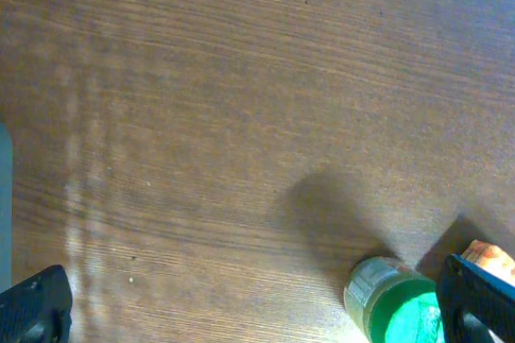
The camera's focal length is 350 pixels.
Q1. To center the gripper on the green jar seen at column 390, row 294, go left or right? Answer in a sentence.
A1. From the hand's current position, the green jar seen at column 390, row 294 is to the right.

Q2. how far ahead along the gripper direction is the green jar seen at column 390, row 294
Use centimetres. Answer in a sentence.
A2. The along-axis distance from the fingertips to the green jar seen at column 390, row 294 works out to 10.2 centimetres.

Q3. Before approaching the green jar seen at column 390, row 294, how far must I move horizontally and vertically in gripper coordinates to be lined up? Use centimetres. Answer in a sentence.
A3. In the gripper's own frame, pointing the fingers straight at the green jar seen at column 390, row 294 calls for a shift of 10.0 centimetres to the right and 11.4 centimetres down.

